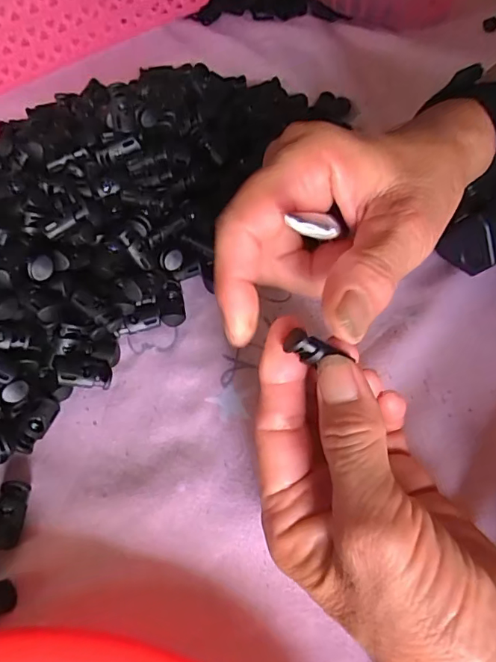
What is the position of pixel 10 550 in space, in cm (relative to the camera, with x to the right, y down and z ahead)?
(-10.3, 9.6, 21.4)

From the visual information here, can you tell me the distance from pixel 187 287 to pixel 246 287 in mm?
111

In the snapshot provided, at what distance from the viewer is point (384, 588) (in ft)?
0.47

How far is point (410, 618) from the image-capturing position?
0.14m

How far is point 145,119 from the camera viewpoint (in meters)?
0.30

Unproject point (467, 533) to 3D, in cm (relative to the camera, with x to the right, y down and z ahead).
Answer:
(8.5, 7.8, 18.4)

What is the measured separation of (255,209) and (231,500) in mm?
128

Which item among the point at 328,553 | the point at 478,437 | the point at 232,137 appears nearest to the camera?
the point at 328,553

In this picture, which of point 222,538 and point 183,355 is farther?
point 183,355

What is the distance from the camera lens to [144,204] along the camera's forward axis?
0.946ft

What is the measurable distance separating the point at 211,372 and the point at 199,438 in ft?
0.12

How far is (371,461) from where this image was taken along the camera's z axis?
162 mm

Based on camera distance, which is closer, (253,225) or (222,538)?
(253,225)

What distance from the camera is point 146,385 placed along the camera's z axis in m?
0.26

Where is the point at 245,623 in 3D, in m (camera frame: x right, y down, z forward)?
(-0.001, 0.120, 0.198)

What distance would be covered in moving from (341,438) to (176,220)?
0.574 ft

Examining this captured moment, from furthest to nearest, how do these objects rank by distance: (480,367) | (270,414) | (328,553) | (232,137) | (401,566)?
1. (232,137)
2. (480,367)
3. (270,414)
4. (328,553)
5. (401,566)

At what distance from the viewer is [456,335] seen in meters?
0.28

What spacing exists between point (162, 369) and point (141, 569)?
0.10 meters

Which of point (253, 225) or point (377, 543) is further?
point (253, 225)

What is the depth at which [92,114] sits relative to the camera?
321 mm

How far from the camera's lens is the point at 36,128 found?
0.31m

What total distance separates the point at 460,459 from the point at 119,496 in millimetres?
162
